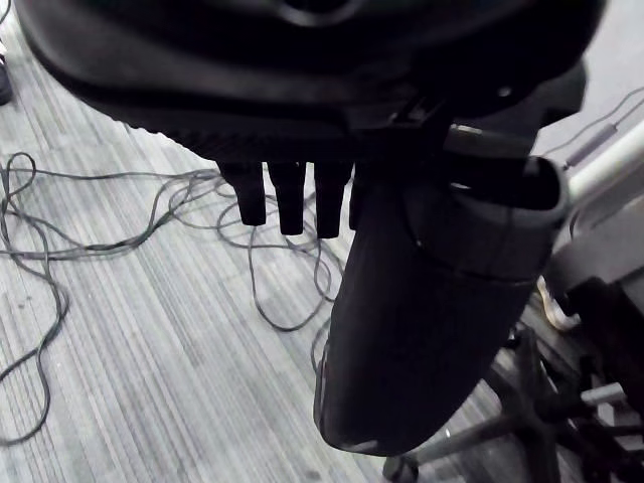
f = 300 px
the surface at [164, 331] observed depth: 0.59 meters
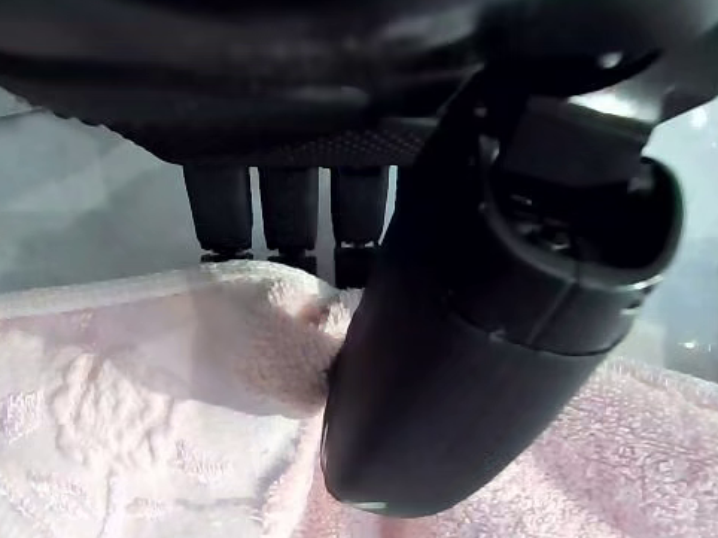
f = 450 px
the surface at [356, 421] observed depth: 0.07 meters
